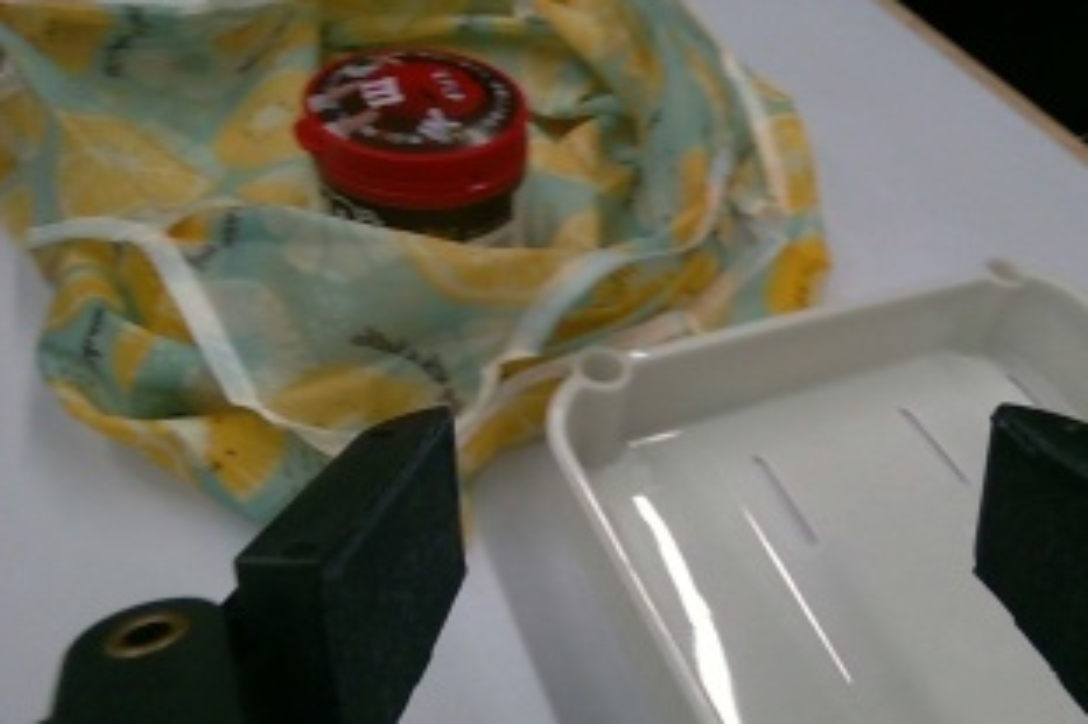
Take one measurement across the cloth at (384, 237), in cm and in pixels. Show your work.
Physical size ≈ 26.4 cm
Opposite edges: (40, 268), (817, 199)
Size in pixels = √((817 − 40)² + (268 − 199)²) = 780 px
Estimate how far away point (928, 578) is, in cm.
22.9
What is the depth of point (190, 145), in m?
0.28
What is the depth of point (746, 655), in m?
0.20
